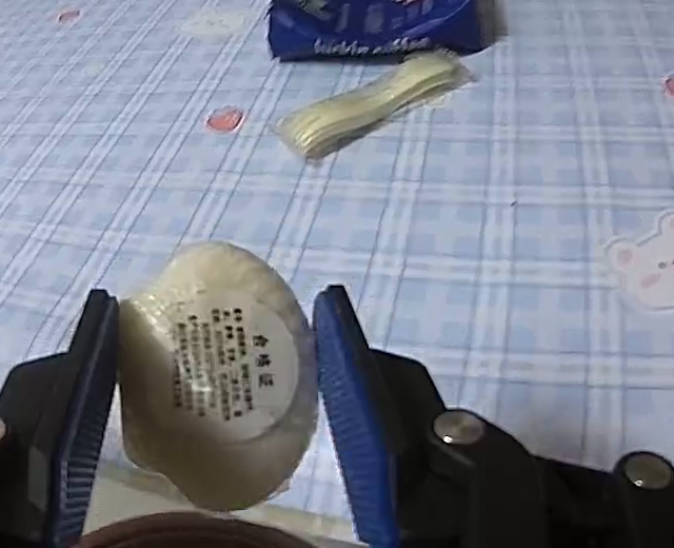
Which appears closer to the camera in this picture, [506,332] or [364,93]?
[506,332]

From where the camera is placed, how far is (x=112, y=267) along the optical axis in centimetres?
33.6

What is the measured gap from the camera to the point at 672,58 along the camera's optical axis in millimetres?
378

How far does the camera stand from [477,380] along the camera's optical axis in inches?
10.28

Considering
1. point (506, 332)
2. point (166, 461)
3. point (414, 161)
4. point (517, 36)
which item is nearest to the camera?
point (166, 461)

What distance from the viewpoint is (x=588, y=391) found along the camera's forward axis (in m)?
0.248

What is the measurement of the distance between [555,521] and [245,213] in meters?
0.287

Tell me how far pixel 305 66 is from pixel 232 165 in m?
0.109

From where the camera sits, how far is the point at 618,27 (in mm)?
409

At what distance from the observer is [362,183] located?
13.76 inches

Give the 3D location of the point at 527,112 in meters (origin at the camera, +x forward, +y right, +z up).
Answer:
(0.366, 0.115, 0.091)

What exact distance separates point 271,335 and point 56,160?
1.145 feet

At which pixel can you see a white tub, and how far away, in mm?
(218, 380), 117 mm

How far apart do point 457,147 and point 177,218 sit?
0.162 m

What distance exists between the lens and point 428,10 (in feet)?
1.350

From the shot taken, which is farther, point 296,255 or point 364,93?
point 364,93

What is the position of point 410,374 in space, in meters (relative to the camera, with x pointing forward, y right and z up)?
(0.103, 0.012, -0.016)

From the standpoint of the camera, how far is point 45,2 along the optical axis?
631 millimetres
